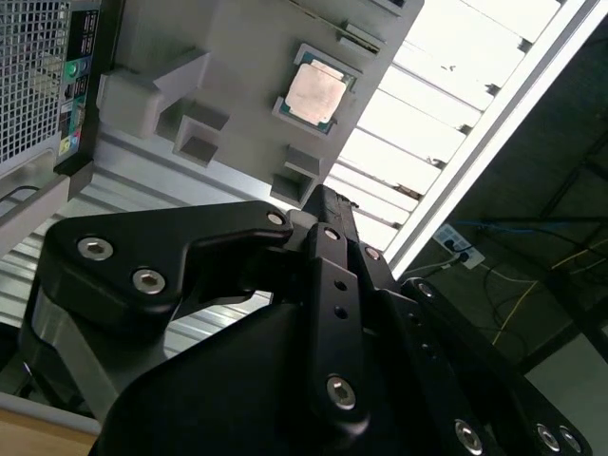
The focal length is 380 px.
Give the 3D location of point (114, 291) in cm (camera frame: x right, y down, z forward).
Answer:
(-3.3, 1.1, 6.5)

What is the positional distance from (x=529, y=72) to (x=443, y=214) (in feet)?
0.49

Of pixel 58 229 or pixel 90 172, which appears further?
pixel 90 172

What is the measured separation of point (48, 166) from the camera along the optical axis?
12.68 inches

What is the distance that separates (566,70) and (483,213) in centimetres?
48.0

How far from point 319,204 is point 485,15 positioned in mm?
264

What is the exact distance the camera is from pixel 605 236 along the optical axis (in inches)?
52.33

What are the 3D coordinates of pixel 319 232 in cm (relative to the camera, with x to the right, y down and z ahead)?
(0.5, 0.2, 11.8)

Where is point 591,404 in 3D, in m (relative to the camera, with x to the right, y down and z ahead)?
(1.117, 0.689, 1.439)

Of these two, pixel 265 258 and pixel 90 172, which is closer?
pixel 265 258

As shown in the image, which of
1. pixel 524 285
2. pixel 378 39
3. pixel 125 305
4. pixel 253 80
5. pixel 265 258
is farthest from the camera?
pixel 524 285

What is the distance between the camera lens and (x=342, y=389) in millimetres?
66

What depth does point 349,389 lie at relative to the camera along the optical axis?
0.211 ft

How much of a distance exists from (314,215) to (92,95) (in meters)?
0.29

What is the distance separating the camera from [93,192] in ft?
1.32

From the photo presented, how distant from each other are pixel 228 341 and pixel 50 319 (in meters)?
0.04

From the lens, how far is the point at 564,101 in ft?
3.60

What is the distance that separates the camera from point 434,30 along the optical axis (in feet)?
1.02

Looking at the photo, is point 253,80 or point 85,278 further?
point 253,80

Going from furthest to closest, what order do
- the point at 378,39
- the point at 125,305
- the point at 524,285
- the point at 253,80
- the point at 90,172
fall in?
the point at 524,285, the point at 90,172, the point at 253,80, the point at 378,39, the point at 125,305

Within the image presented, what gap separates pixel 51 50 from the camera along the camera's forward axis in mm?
260

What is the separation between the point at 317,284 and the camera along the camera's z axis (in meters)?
0.09

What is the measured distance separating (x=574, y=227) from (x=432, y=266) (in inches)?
19.70
